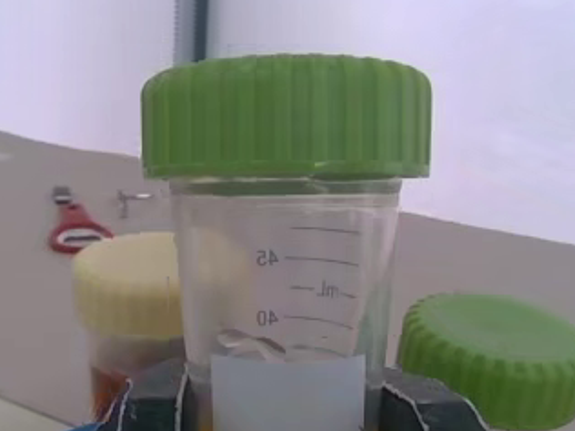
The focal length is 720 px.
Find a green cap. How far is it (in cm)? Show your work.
Pixel: (282, 115)
Endpoints: (142, 116), (430, 116)
Span in pixels = 430 - 142 = 288 px
Actual span ≈ 3.0 cm
Distance from the camera = focal length × actual span / span in pixels = 720 × 3.0 / 288 = 7.5 cm
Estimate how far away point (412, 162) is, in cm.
7.5
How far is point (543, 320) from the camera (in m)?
0.141
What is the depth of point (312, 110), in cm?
7.0
